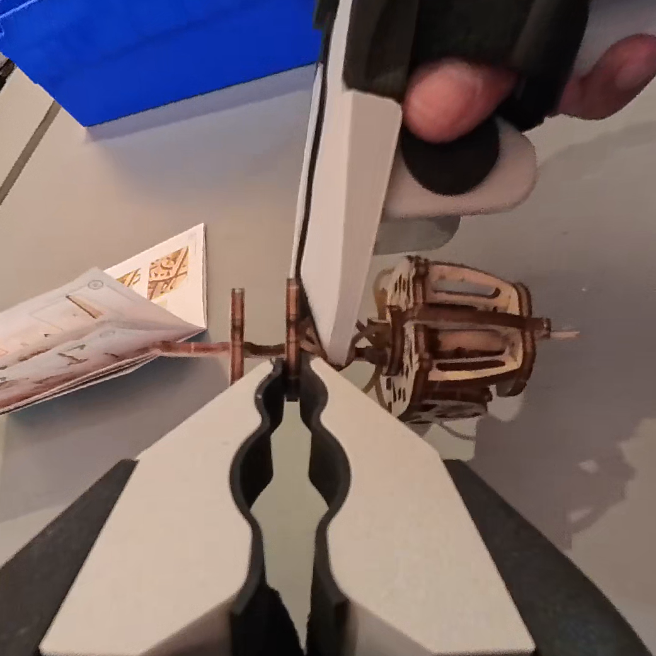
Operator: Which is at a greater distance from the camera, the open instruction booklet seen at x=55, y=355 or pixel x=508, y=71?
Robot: The open instruction booklet seen at x=55, y=355.
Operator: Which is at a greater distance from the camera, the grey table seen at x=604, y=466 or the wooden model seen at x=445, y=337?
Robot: The grey table.
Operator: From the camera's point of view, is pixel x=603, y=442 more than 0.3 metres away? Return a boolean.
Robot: False
